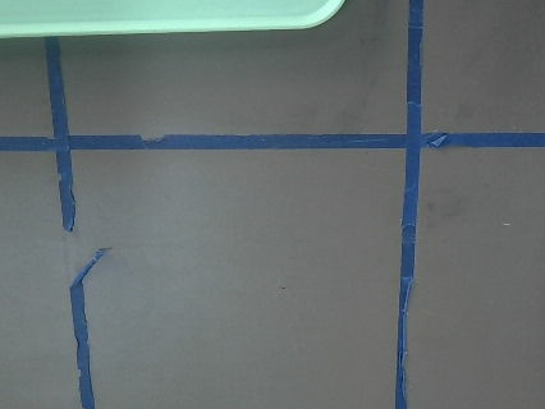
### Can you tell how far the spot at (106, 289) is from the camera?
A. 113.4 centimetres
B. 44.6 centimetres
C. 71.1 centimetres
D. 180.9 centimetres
B.

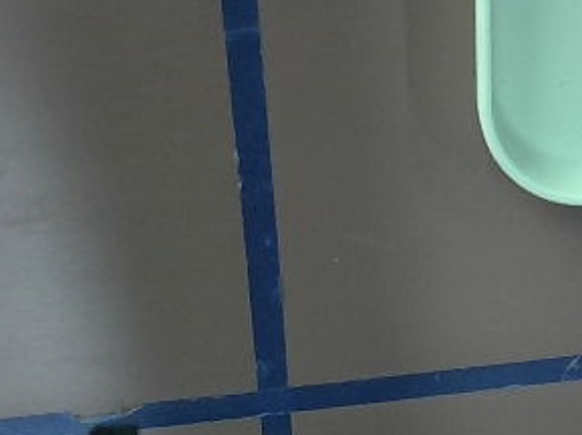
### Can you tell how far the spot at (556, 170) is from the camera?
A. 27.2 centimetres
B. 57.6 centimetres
A.

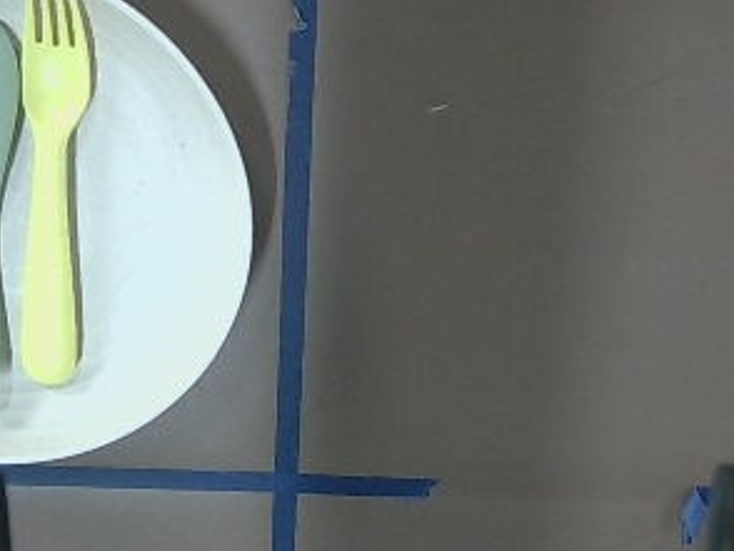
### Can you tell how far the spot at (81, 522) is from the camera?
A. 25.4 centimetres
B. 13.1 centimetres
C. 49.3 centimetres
C.

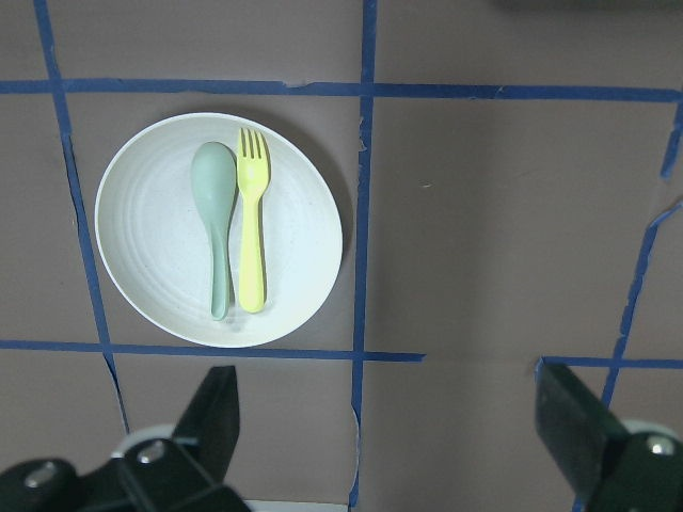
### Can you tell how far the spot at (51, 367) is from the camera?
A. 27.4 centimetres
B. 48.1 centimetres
B.

